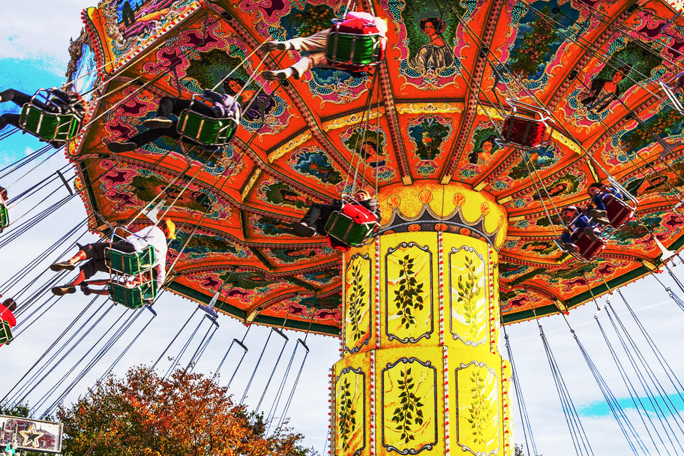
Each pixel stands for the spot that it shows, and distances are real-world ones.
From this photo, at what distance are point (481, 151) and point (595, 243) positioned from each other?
256 centimetres

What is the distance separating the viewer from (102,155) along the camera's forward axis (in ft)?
51.0

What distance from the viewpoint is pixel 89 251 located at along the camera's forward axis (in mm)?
12598

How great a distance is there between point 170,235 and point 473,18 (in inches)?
197

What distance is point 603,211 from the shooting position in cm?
1372

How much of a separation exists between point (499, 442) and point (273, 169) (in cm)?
556

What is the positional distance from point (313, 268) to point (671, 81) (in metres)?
7.88

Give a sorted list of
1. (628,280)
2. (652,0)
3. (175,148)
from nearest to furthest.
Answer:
(652,0), (175,148), (628,280)

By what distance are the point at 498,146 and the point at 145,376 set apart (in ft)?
58.3

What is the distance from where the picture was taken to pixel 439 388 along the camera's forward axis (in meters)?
13.9

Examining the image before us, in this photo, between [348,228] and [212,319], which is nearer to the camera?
[348,228]

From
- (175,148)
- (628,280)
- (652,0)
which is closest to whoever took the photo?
(652,0)

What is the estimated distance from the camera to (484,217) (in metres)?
15.9

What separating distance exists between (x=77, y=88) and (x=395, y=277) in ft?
17.4

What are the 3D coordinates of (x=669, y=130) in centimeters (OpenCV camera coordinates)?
(512, -152, 1522)

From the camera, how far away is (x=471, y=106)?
1444 centimetres

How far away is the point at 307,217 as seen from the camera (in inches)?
500

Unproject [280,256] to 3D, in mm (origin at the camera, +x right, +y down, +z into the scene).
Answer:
(-1135, 525, 18484)

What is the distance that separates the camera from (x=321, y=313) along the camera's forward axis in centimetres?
2092

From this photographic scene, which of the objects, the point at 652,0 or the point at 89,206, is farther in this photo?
the point at 89,206

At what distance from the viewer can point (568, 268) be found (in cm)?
1893

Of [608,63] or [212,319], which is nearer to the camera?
[608,63]

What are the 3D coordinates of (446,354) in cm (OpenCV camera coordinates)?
(150, 181, 1407)
